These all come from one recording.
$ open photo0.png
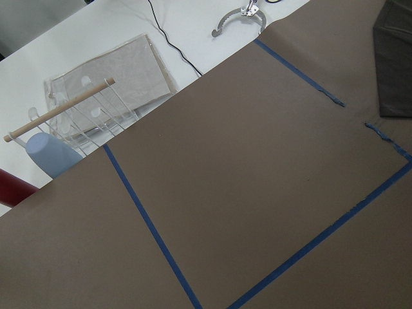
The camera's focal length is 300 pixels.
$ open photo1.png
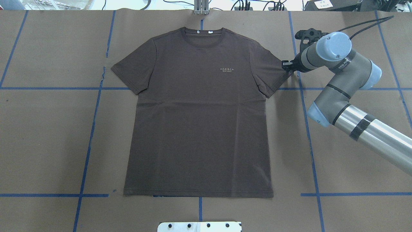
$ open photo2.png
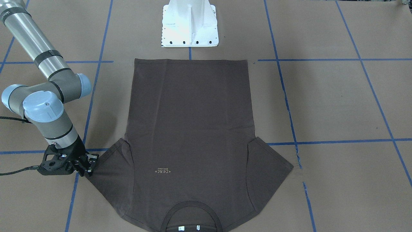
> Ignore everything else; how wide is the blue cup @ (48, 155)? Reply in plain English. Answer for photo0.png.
About 6.7 cm.
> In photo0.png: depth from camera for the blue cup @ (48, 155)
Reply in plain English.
Its depth is about 60.1 cm.
